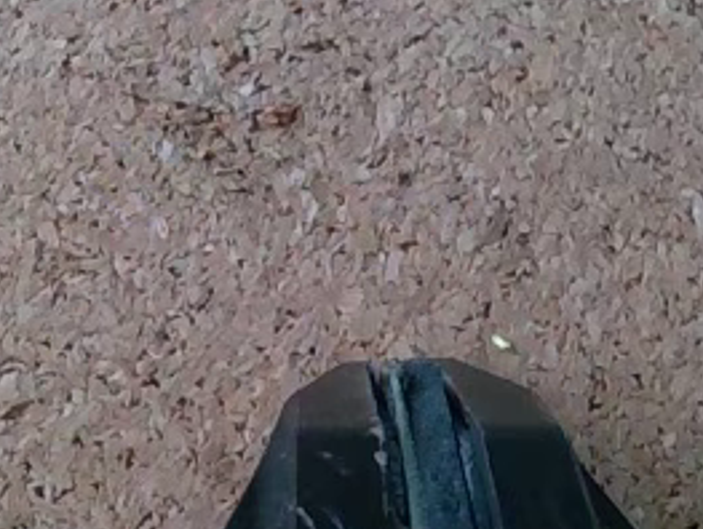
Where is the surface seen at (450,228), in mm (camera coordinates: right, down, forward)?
(10, -4, 113)

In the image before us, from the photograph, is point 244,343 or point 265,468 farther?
point 244,343

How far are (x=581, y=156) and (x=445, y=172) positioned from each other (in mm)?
15

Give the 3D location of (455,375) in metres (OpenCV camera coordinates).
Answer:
(0.009, 0.010, 0.095)

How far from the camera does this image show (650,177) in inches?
4.49

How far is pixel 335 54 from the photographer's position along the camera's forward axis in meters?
0.121

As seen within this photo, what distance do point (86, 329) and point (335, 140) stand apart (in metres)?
0.034

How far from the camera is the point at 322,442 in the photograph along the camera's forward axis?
8.1 centimetres

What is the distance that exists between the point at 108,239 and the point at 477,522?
0.058 m

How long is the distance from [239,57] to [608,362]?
53 mm

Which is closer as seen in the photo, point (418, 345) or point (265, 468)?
point (265, 468)

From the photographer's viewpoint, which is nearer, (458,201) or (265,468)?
(265,468)

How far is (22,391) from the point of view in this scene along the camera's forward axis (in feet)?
0.349

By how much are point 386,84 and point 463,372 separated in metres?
0.039

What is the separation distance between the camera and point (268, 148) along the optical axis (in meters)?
0.117

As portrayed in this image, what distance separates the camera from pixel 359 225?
0.372ft

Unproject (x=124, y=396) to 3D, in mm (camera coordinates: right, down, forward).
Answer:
(-23, 14, 106)

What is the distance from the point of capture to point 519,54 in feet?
0.394

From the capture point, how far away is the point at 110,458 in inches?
4.08

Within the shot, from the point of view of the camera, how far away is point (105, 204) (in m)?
0.115
